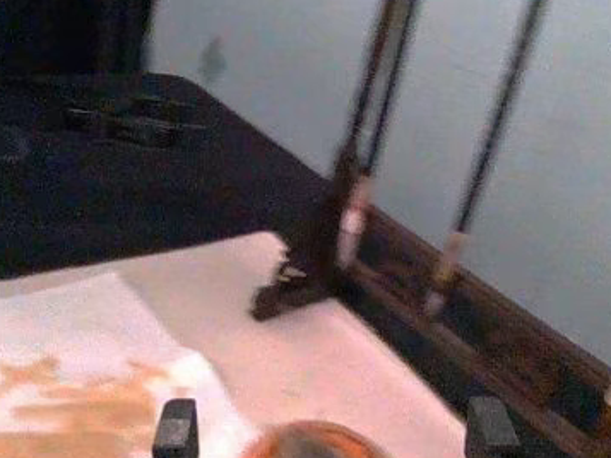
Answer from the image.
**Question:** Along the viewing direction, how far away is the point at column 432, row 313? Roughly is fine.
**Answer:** 17 inches

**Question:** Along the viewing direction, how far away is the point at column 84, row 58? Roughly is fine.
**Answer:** 43 inches

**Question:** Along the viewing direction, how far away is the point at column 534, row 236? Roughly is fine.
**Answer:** 22 inches

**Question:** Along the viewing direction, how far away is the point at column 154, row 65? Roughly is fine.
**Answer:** 43 inches

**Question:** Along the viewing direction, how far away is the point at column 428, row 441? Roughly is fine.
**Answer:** 17 inches

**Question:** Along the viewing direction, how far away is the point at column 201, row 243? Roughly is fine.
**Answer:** 24 inches

